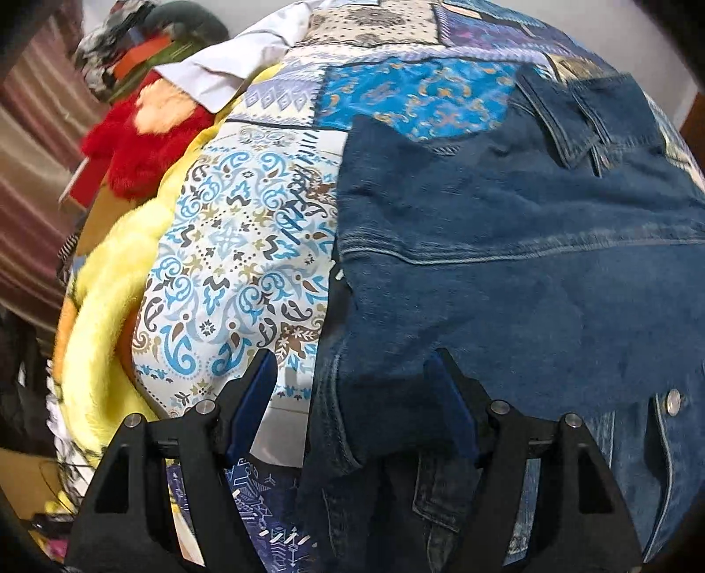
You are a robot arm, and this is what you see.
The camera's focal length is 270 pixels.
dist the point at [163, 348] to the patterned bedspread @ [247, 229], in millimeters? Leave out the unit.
85
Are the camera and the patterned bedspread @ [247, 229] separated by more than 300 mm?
no
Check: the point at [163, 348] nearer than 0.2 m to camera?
yes
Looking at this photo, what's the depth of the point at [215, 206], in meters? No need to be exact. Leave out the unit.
0.15
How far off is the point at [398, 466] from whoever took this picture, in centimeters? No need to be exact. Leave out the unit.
12
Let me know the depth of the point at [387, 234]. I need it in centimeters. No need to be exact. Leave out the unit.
15
